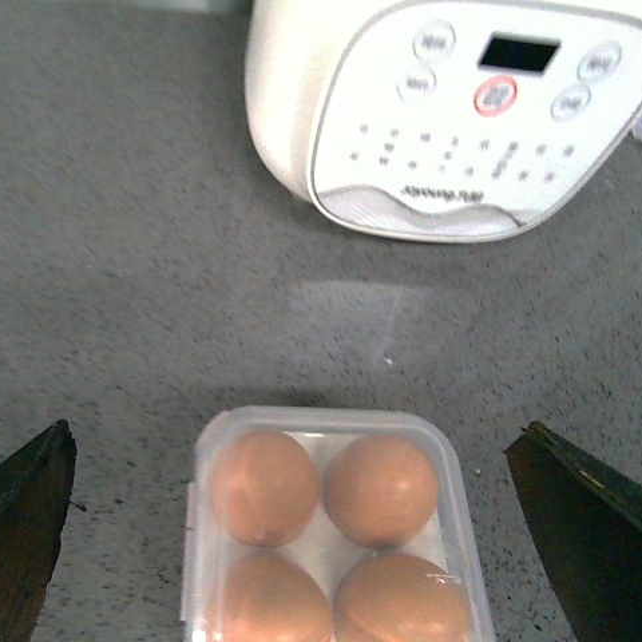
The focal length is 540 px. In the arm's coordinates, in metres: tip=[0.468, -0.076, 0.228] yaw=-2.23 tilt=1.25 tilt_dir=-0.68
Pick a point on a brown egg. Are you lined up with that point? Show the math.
Brown egg: pixel (383, 480)
Spot straight below the gripper: (247, 586)
Gap right in the picture ≈ 0.050 m
Gap up in the picture ≈ 0.037 m
Picture right, in the arm's axes = (cos(yaw), sin(yaw)) = (cos(-2.23), sin(-2.23)) = (-0.612, -0.790)
Picture up, in the arm's axes = (-sin(yaw), cos(yaw)) = (0.790, -0.612)
Move = gap right × picture right + gap up × picture up = 0.050 × (-0.612, -0.790) + 0.037 × (0.790, -0.612) = (-0.001, -0.062) m
Goal = tip + move = (0.468, -0.076) + (-0.001, -0.062) = (0.467, -0.138) m
Distance to move = √((-0.001)² + (-0.062)²) = 0.062 m
Lined up (within 0.02 m)? 0.062 ≥ 0.02, so no
